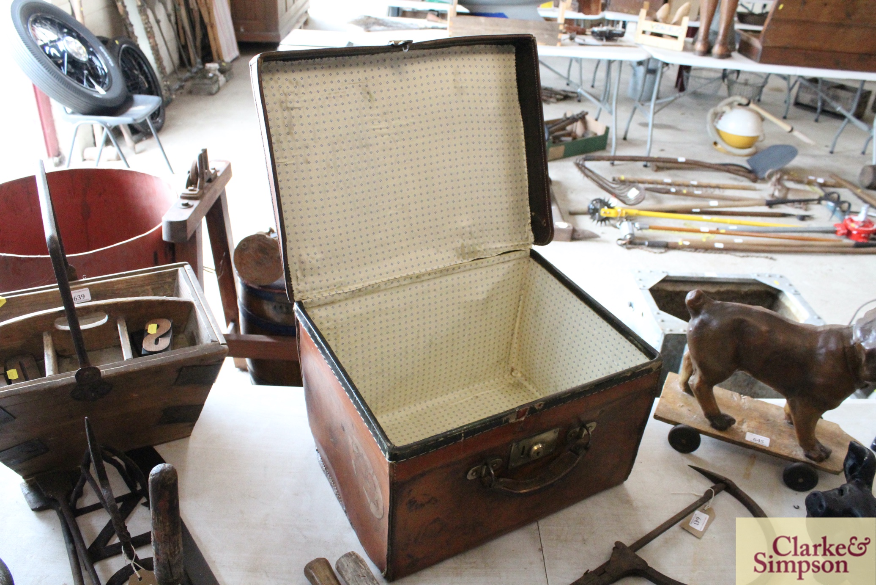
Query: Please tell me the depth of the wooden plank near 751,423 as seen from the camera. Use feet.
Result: 4.1 feet, roughly.
